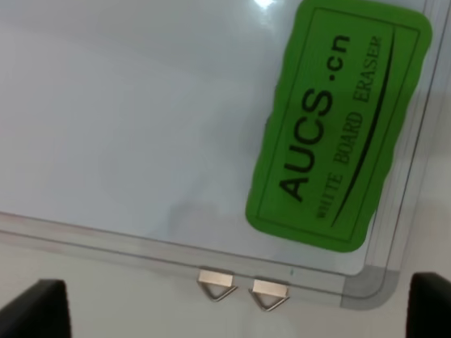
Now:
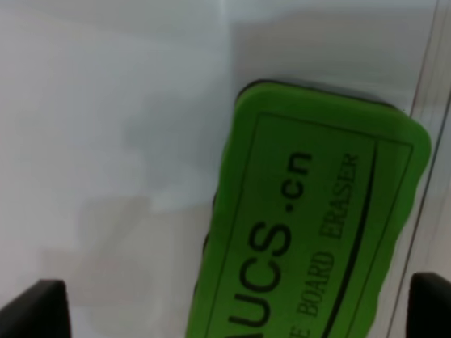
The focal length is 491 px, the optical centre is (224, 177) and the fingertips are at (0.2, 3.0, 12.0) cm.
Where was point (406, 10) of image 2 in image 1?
out of view
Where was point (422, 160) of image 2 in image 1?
[426, 42]
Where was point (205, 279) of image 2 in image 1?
[269, 134]
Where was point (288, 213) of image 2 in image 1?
[331, 81]
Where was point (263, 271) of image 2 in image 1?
[311, 127]
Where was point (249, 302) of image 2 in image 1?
[299, 152]
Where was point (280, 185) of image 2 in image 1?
[326, 60]
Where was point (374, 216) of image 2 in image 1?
[392, 84]
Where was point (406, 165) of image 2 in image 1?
[415, 45]
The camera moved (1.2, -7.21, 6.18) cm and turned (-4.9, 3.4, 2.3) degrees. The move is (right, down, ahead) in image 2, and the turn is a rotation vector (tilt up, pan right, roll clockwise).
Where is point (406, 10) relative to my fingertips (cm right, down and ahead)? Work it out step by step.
Match in image 1: out of view, so can't triangulate
Depth by eye ≈ 15.3 cm
Right of the camera = (x − centre x) × depth / focal length = (406 − 224) × 15.3 / 491 = 5.7 cm
Down from the camera = (y − centre y) × depth / focal length = (10 − 177) × 15.3 / 491 = -5.2 cm
Offset = (right, down, depth) − fingertips = (5.7, -5.2, 15.3) − (0.2, 3.0, 12.0) = (5.5, -8.2, 3.3) cm
Between the fingers? no
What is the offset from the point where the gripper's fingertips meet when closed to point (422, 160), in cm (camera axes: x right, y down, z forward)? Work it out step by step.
Match in image 1: (426, 42)
Lens distortion: small
Corrected for the turn = (426, 42) rotated by (4.9, -3.4, -2.3) degrees = (391, -8)
Shift in y = -8 − 160 = -168 px
Pixels from centre = -8 − 177 = -185 px
Depth = (focal length × move down − pixels from centre × move ahead) / shift = (491 × (-7.21) − (-185) × 6.18) / (-168) = (-3540.11 − (-1143.3)) / (-168) = -2396.81 / (-168) = 14.3 cm
Right of the camera = (x − centre x) × depth / focal length = (422 − 224) × 14.3 / 491 = 5.8 cm
Down from the camera = (y − centre y) × depth / focal length = (160 − 177) × 14.3 / 491 = -0.5 cm
Offset = (right, down, depth) − fingertips = (5.8, -0.5, 14.3) − (0.2, 3.0, 12.0) = (5.6, -3.5, 2.3) cm
Between the fingers? no
